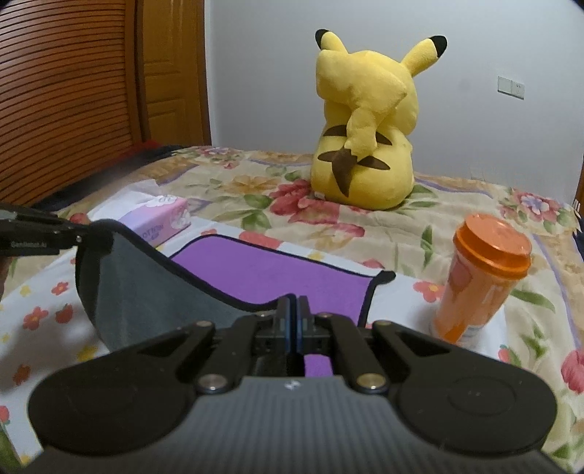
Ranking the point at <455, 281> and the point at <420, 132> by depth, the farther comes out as the point at <420, 132>.
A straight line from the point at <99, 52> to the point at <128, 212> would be 0.717 metres long.
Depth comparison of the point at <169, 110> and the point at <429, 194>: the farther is the point at <169, 110>.
